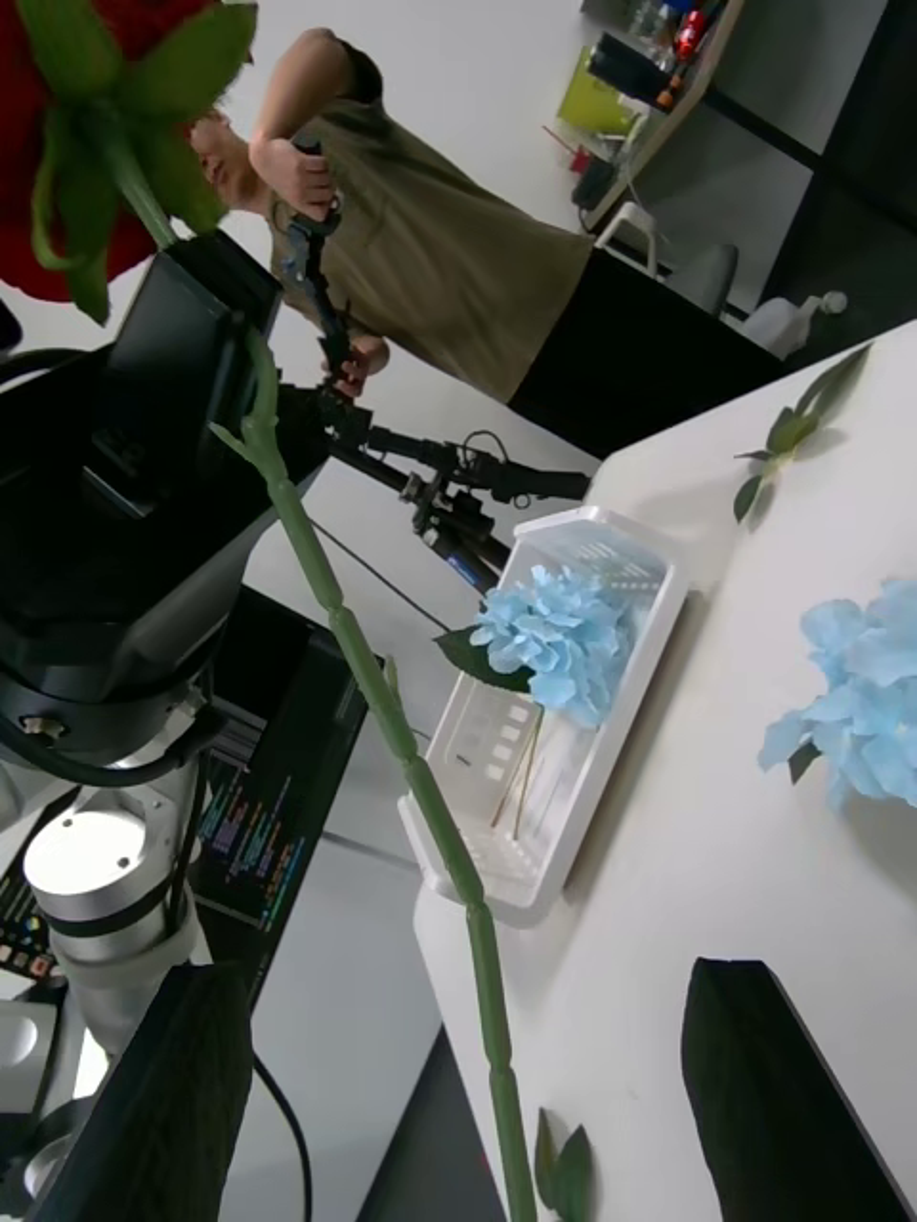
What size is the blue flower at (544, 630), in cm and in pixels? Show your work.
Physical size ≈ 14.0 cm
Opposite edges: (486, 606), (625, 665)
Size in the image = √((625 − 486)² + (665 − 606)²) = 151 px
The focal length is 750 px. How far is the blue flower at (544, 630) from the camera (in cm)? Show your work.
Distance = focal length × physical size / size in the image = 750 × 14.0 / 151 = 69.5 cm
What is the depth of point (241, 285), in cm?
15.8
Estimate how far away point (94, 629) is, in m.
0.177
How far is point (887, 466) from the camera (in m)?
0.496
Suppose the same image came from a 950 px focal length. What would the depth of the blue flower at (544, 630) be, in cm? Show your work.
Distance = focal length × physical size / size in the image = 950 × 14.0 / 151 = 88.1 cm
